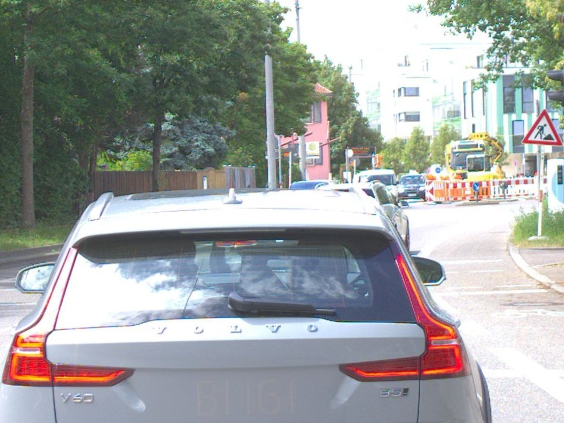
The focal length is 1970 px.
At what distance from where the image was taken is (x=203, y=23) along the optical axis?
159 feet

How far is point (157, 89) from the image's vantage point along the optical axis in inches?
2354

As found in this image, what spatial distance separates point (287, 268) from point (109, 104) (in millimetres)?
51110

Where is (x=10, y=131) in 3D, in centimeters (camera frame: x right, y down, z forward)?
(-786, -229, 5659)

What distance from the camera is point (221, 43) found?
1910 inches

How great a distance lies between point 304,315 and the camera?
325 inches

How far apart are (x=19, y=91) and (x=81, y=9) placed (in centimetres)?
883

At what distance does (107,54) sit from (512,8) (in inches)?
624

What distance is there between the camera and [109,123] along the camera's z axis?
61086 mm

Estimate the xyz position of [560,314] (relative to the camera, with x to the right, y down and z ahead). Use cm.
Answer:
(305, 111, 2172)

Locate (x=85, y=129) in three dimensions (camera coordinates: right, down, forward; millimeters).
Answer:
(-6147, -2562, 61412)

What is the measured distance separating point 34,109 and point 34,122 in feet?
3.21

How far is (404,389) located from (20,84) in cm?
4610

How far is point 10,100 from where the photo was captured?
186 ft

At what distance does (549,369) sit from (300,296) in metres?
7.87

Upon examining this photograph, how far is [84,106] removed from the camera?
53.6 meters

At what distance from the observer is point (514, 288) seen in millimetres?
26661

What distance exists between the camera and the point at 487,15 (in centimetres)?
3953
